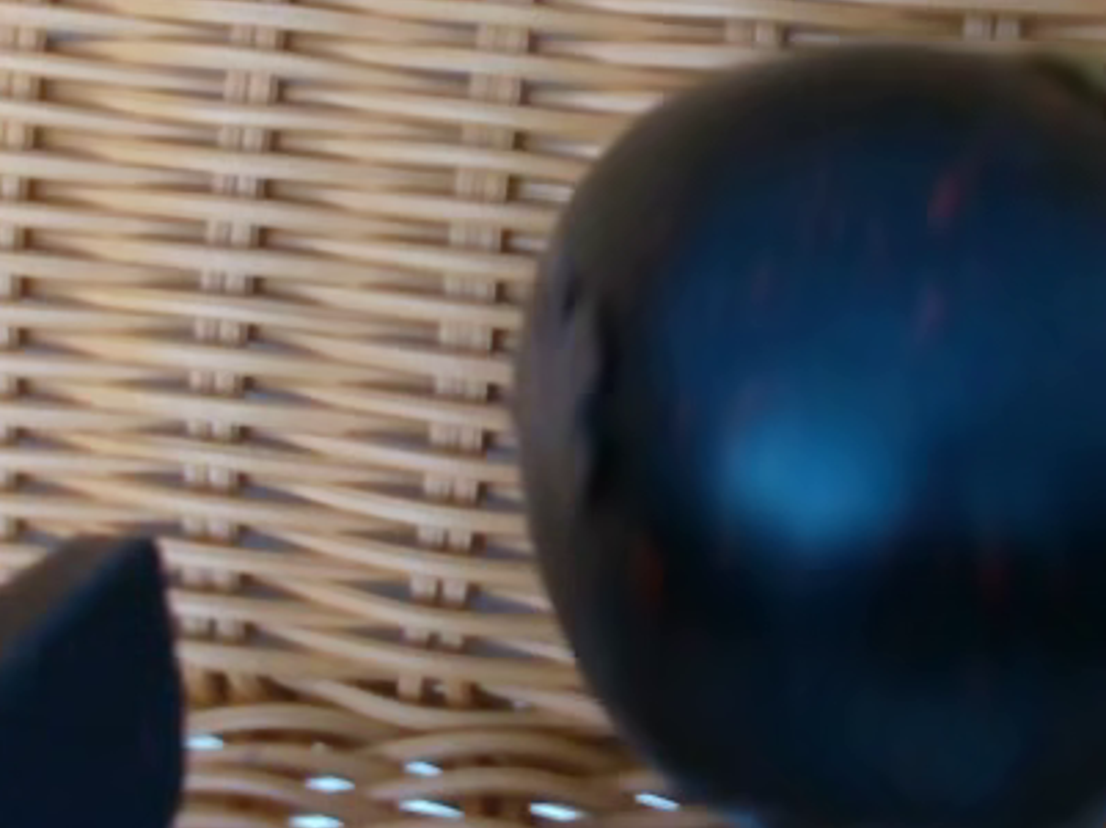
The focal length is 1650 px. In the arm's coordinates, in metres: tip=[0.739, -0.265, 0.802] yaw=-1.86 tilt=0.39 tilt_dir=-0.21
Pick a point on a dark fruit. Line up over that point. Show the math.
Dark fruit: pixel (920, 427)
Spot straight below the gripper: (814, 610)
Error right in the picture ≈ 0.007 m
Error up in the picture ≈ 0.015 m
Picture right, in the arm's axes = (cos(yaw), sin(yaw)) = (cos(-1.86), sin(-1.86)) = (-0.285, -0.958)
Picture up, in the arm's axes = (-sin(yaw), cos(yaw)) = (0.958, -0.285)
Move = error right · picture right + error up · picture up = 0.007 · (-0.285, -0.958) + 0.015 · (0.958, -0.285) = (0.012, -0.011) m
New position = tip + move = (0.739, -0.265) + (0.012, -0.011) = (0.751, -0.276) m
Distance to move = √(0.012² + (-0.011)²) = 0.016 m
Lined up before moving (within 0.02 m)? 0.016 < 0.02, so yes
